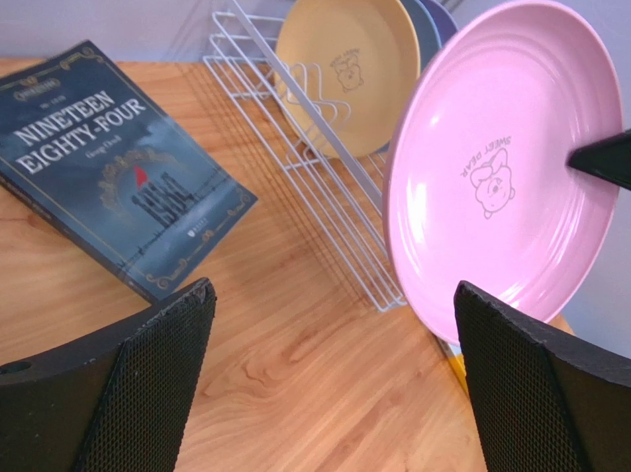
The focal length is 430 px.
<question>To measure how far the dark blue book is from the gripper, holding the tape's zero end at the dark blue book, which way would the tape run as seen from the camera, left or right?</question>
<answer>Right</answer>
<question>To shove the dark blue book toward the middle of the image, which side of it do you press on, right or left?</question>
<answer>Left</answer>
